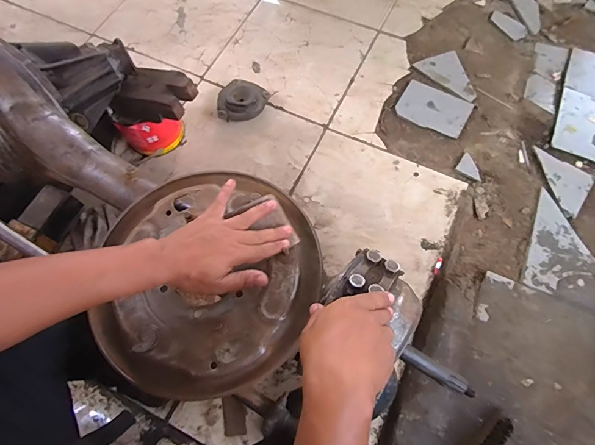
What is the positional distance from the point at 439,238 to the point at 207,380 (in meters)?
0.65

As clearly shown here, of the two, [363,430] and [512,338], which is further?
[512,338]

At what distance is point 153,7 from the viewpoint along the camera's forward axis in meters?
1.15

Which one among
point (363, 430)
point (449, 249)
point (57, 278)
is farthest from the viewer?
point (449, 249)

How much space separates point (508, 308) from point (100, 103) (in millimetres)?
967

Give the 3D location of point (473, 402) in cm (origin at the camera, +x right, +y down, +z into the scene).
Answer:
(35.0, 35.8, 72.3)

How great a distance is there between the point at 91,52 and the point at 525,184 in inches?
40.55

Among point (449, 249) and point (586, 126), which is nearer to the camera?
point (449, 249)

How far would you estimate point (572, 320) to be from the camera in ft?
2.57

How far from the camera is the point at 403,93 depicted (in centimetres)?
103.5

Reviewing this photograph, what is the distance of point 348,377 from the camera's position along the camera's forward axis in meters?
0.28

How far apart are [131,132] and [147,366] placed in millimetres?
605

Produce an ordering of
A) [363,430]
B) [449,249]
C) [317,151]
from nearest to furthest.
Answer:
[363,430], [449,249], [317,151]

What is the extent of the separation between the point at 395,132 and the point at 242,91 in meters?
0.43

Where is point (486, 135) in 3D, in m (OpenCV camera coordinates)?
(0.510, -0.236, 0.990)

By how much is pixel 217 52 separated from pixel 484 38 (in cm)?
80.7

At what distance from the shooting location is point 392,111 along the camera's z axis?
101.7 cm

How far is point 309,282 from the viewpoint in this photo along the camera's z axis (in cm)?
47.4

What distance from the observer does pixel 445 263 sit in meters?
0.84

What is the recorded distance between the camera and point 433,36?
1112 mm

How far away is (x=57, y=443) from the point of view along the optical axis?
0.39 meters

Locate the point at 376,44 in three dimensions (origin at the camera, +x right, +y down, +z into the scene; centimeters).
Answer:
(23.9, -53.8, 110.6)
